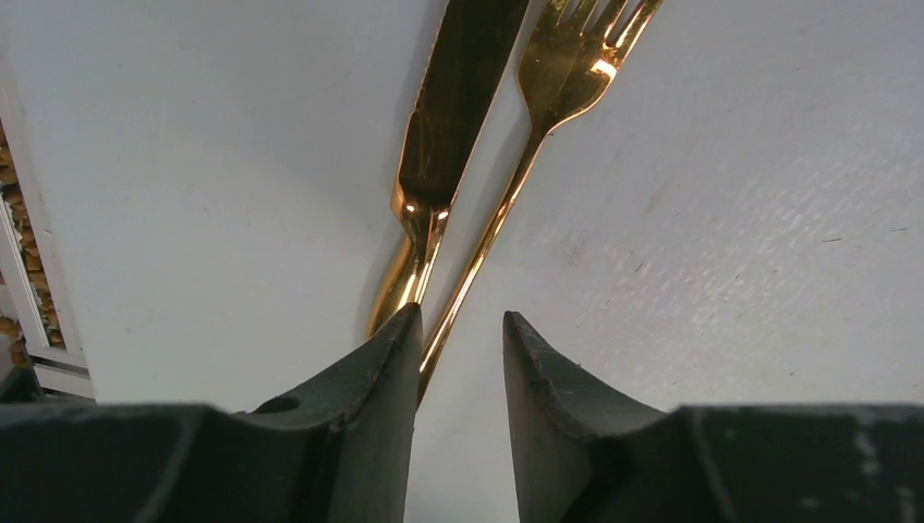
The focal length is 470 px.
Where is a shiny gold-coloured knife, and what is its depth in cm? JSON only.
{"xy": [479, 27], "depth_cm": 11.2}
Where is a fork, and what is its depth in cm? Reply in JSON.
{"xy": [575, 53], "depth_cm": 11.3}
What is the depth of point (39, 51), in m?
0.12
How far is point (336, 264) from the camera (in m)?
0.16
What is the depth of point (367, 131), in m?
0.13
